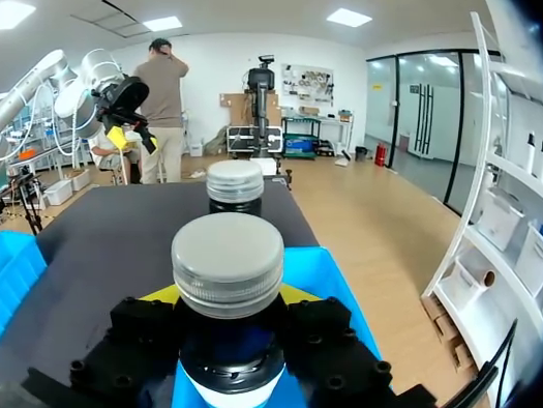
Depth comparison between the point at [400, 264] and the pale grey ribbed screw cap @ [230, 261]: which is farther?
The point at [400, 264]
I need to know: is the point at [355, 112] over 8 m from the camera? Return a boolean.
False
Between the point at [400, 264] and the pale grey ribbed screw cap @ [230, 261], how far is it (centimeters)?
Approximately 180.2 cm
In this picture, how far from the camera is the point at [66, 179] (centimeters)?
Approximately 208.4 cm
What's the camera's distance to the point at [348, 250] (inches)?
Approximately 64.8 in
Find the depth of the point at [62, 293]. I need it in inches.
Approximately 8.2 in
